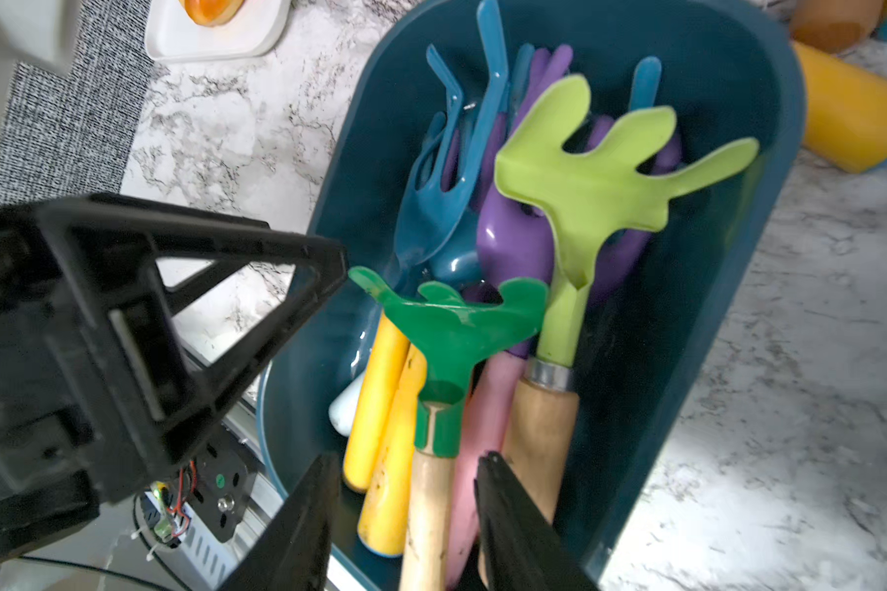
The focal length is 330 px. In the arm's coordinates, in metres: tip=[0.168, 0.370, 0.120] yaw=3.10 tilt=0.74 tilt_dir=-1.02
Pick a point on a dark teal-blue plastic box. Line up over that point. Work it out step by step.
Dark teal-blue plastic box: at (732, 82)
Going straight down, the gripper lands at: (443, 446)
Offset right in the image: about 0.097 m
Offset up in the image: about 0.117 m
Image right, in the arm's axes = (cos(yaw), sin(yaw)) = (cos(3.10), sin(3.10)) = (-0.999, 0.042)
Image up, in the arm's axes = (-sin(yaw), cos(yaw)) = (-0.042, -0.999)
Move = offset right * image right + offset up * image up = 0.097 * (-0.999, 0.042) + 0.117 * (-0.042, -0.999) = (-0.102, -0.113) m
Target = tip + move = (0.168, 0.370) + (-0.102, -0.113) = (0.066, 0.257) m
Length of the move = sqrt((-0.102)^2 + (-0.113)^2) = 0.152 m
Already lined up (within 0.02 m)? 0.152 >= 0.02, so no
